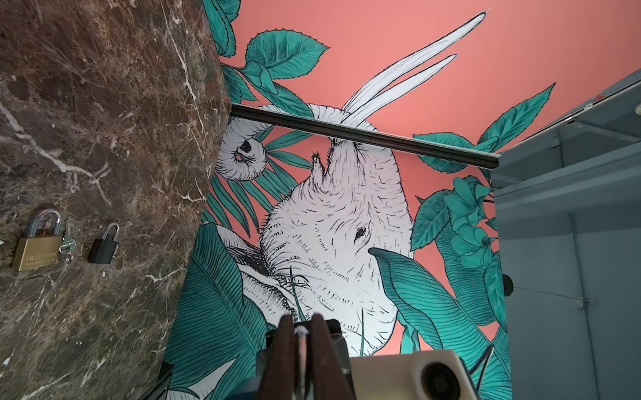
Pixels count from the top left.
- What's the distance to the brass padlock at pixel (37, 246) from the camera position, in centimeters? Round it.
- Roughly 21 cm from the viewpoint.
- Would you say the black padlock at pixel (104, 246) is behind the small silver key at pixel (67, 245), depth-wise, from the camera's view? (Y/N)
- Y
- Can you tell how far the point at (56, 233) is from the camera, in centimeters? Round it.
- The camera is 23 cm from the point at (56, 233).
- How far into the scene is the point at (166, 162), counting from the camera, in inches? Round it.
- Looks like 17 in.
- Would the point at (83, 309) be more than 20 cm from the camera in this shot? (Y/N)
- Y
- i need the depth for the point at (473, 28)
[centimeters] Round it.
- Looks like 51 cm.
